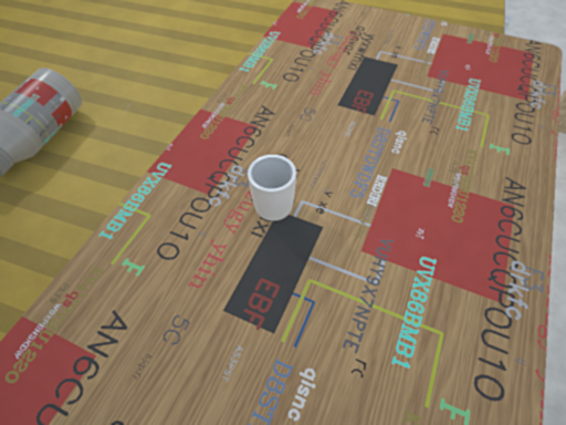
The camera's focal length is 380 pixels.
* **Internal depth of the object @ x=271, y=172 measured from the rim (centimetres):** 3.4cm
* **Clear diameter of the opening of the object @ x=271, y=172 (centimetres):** 2.8cm
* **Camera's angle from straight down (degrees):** 35 deg
